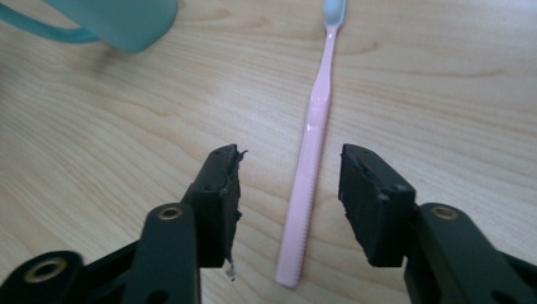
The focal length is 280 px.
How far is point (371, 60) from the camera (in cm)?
16.8
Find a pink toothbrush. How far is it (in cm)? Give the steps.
Position in the image: (310, 165)
Edges: (302, 141), (322, 144)
Span in the image = sqrt((322 - 302)^2 + (144 - 141)^2) = 20 px
Real span ≈ 1.2 cm
Depth = focal length * real span / span in the image = 280 * 1.2 / 20 = 16.8 cm
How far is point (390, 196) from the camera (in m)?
0.071
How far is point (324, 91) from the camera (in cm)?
16.7
